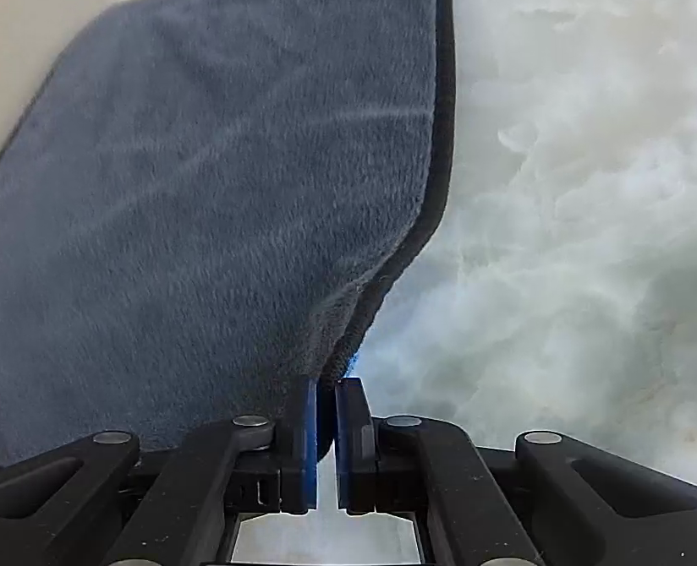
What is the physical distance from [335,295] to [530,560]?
6.77 inches

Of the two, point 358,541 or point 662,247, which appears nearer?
point 358,541

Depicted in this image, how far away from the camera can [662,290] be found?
20.3cm

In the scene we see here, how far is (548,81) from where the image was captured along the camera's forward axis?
0.912 feet

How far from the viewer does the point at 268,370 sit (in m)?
0.219

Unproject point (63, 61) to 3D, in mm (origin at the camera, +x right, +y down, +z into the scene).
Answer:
(-210, -162, 413)

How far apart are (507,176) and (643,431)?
118mm

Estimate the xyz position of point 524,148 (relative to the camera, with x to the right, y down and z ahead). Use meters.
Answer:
(0.075, -0.057, 0.258)

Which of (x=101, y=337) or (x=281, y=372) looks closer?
(x=281, y=372)

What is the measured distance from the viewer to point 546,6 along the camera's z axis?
0.315 meters

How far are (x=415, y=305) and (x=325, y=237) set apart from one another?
0.153 ft

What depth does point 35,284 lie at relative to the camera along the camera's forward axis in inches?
10.85

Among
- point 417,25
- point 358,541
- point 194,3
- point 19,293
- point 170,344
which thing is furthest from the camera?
point 194,3

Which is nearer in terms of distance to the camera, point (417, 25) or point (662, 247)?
point (662, 247)

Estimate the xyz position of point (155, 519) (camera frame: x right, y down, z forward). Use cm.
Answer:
(-2.2, 2.8, 6.8)

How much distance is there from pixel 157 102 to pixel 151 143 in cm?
3.7

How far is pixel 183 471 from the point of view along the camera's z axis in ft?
0.263

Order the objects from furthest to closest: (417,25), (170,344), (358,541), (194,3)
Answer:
1. (194,3)
2. (417,25)
3. (170,344)
4. (358,541)

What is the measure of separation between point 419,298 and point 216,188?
0.110 meters

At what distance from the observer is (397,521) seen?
18.1 cm

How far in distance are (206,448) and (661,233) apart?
0.630 ft

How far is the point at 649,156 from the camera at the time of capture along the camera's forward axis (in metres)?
0.238

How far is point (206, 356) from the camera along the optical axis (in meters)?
0.228
